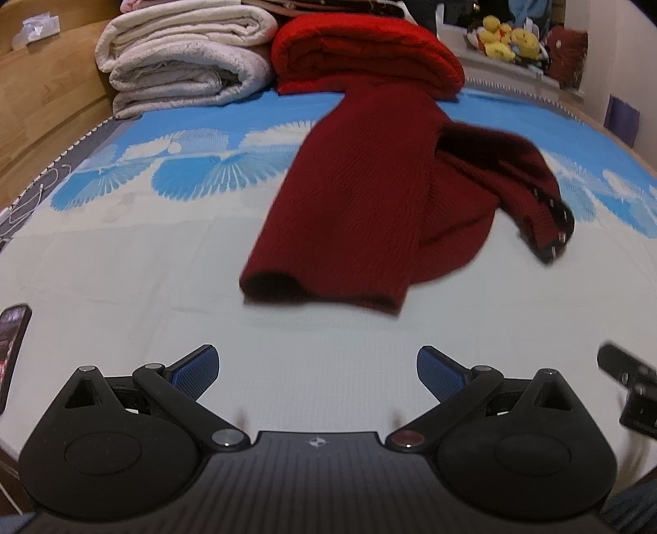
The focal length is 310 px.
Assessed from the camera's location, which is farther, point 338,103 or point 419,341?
point 338,103

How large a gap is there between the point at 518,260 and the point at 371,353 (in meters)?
0.24

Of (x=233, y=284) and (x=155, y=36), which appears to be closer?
(x=233, y=284)

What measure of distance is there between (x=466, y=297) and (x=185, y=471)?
320 millimetres

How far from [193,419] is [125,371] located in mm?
252

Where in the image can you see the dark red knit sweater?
(369, 197)

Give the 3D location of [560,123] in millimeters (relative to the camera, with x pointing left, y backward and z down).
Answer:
(-955, -836, -602)

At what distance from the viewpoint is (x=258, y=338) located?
28.0 centimetres

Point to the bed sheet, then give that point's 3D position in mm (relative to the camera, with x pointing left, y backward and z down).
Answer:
[123, 267], at (260, -345, -10)

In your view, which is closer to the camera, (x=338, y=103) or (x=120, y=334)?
(x=120, y=334)

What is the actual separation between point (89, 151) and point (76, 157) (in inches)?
1.74

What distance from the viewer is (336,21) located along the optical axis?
2.098 feet

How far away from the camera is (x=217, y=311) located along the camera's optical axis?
30.0 centimetres

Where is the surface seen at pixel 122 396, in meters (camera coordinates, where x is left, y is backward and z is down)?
(0.064, -0.078, 0.039)

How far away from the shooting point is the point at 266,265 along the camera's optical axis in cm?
31.8

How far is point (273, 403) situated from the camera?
9.39 inches

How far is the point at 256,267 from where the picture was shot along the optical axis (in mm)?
318

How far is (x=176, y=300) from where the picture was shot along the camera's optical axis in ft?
1.02

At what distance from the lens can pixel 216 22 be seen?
25.39 inches
